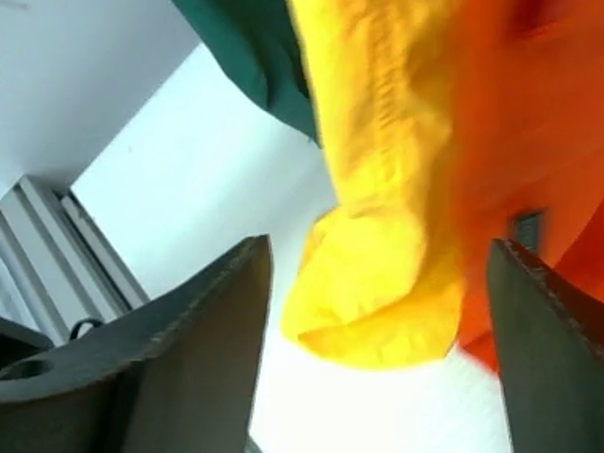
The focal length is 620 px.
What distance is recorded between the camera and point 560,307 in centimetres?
10.2

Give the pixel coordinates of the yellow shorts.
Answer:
(371, 169)

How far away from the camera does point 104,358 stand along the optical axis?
0.085 metres

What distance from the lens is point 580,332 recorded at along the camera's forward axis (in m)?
0.091

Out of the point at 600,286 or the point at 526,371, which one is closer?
the point at 526,371

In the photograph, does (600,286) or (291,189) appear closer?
(600,286)

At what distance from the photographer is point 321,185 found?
1.592ft

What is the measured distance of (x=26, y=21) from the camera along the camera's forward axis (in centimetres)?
53.3

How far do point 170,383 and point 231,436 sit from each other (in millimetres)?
37

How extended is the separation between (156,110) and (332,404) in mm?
346

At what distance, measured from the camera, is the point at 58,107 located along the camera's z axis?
0.588 metres

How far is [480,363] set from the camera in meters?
0.363

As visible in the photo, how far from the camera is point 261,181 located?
0.516 m

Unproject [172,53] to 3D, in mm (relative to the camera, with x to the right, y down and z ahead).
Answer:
(-124, -168, 615)

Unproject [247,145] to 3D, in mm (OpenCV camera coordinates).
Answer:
(-47, -71, 541)

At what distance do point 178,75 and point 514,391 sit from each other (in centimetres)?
55.1

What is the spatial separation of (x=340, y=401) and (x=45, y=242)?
33.3cm

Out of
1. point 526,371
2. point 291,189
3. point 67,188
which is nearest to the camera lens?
point 526,371
